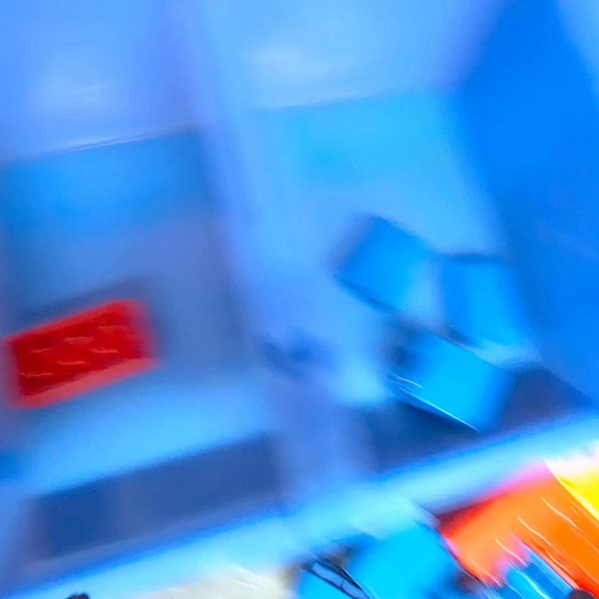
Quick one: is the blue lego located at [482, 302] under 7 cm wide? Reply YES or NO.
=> YES.
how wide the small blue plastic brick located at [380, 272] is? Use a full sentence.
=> The real width of the small blue plastic brick located at [380, 272] is roughly 4.3 cm.
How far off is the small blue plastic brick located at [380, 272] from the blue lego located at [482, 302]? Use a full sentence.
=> The distance of the blue lego located at [482, 302] from the small blue plastic brick located at [380, 272] is about 6.0 cm.
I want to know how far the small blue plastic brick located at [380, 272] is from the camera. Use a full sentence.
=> From the look of it, the small blue plastic brick located at [380, 272] is 26.2 cm from the camera.
